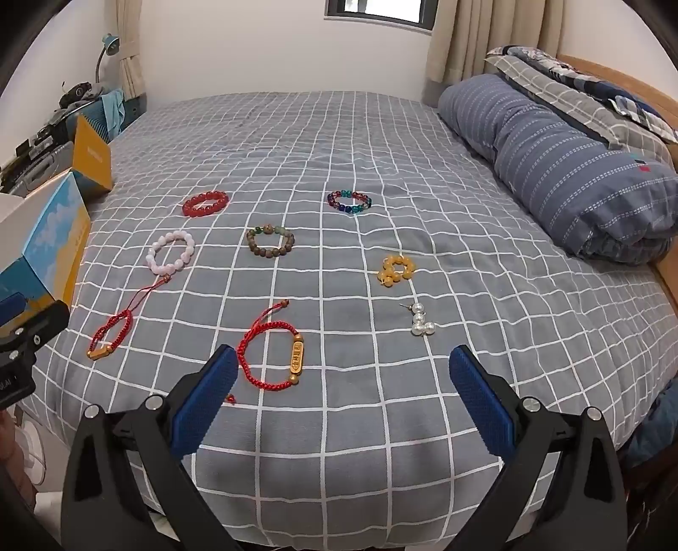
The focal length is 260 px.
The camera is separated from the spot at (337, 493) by 0.13 metres.
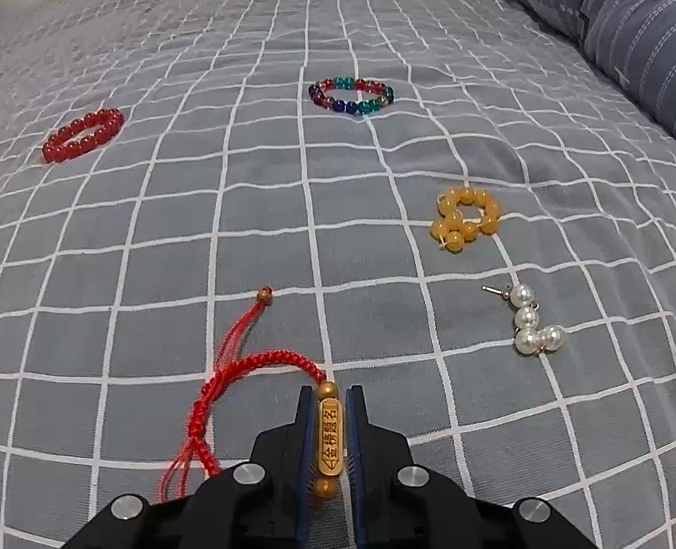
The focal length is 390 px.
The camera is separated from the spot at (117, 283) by 0.17 metres.
